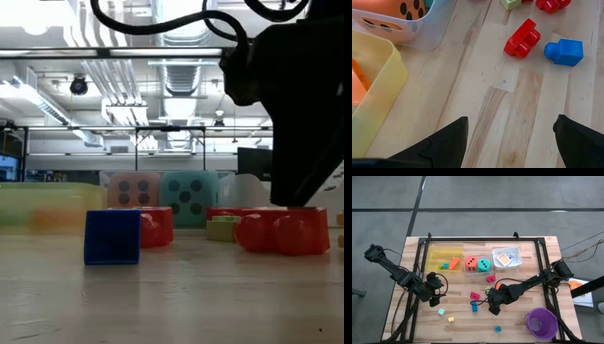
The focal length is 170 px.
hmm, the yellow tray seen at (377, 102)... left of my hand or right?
left
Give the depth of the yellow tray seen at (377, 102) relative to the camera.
0.220 m
